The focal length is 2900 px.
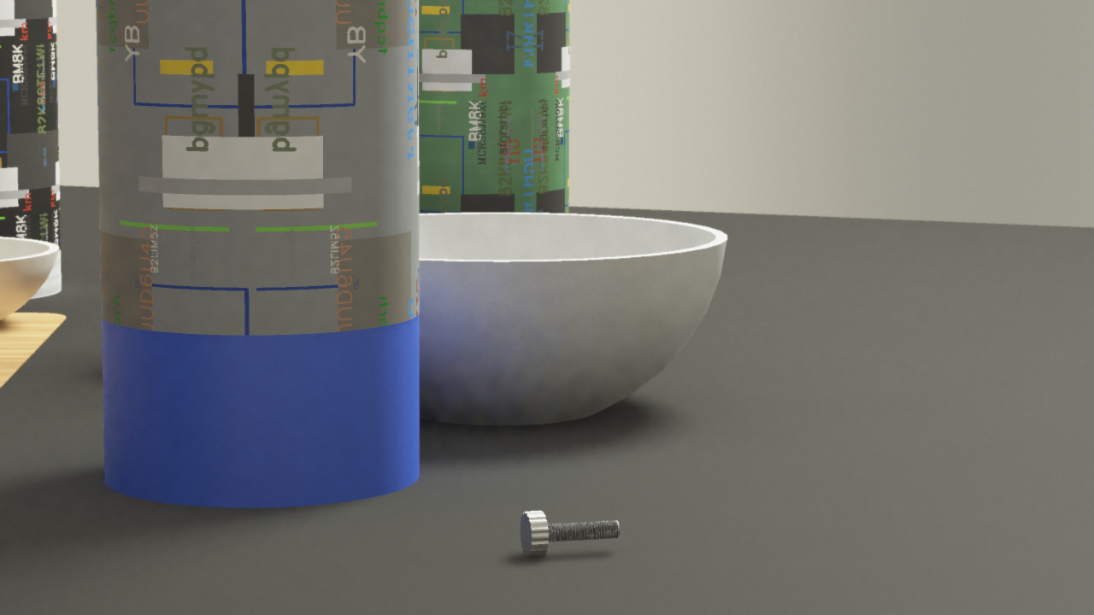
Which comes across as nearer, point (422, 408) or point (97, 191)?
point (422, 408)

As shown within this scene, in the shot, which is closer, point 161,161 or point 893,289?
point 161,161

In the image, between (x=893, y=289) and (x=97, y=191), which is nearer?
(x=893, y=289)

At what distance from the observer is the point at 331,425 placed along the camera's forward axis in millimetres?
667

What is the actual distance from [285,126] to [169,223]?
0.035 metres

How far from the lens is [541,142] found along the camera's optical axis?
886 mm

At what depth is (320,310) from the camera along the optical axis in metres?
0.662

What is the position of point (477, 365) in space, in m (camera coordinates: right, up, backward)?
(-0.018, -0.015, -0.747)

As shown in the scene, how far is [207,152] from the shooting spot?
654 mm

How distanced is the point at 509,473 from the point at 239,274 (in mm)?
92

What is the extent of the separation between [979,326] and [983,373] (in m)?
0.103

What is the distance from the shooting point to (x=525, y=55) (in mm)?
879

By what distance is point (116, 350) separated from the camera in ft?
2.220

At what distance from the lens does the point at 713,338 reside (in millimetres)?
937

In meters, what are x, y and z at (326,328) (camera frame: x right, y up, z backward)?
(-0.050, -0.005, -0.664)

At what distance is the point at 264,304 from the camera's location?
2.160ft

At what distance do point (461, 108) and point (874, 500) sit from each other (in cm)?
24.8

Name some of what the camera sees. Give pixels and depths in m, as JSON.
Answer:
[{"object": "bowl", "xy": [553, 311], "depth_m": 0.739}]
